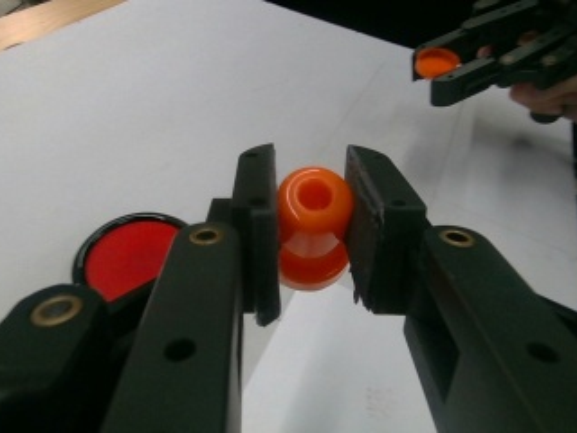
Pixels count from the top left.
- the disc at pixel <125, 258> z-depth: 8.1 in
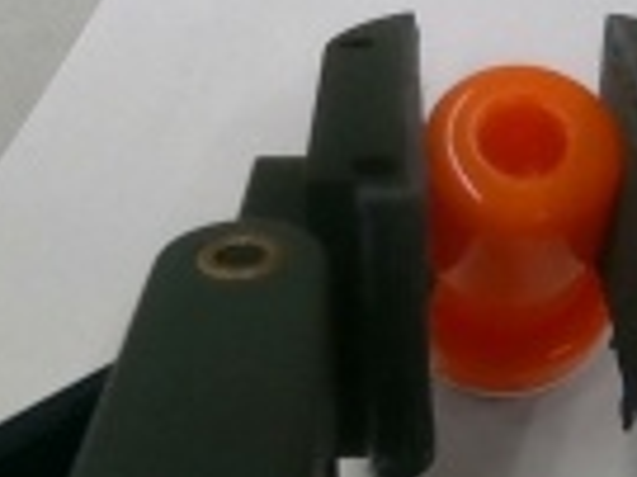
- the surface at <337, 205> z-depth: 3.1 in
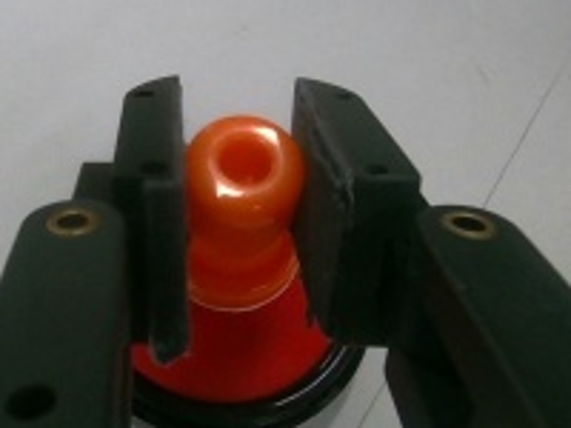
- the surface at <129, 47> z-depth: 6.9 in
